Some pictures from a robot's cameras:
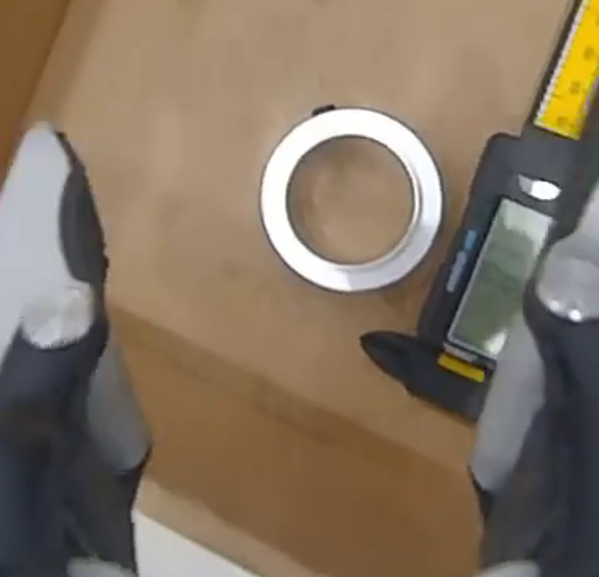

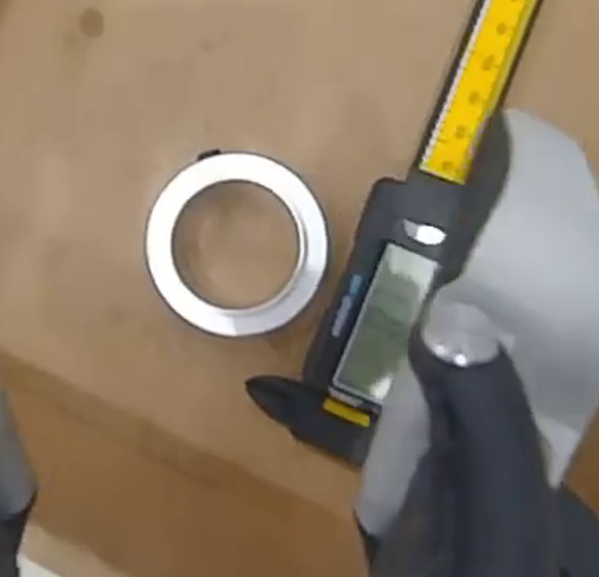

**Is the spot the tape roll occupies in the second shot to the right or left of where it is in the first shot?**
Left.

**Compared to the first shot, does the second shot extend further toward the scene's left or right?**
Right.

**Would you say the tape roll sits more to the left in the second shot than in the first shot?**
Yes.

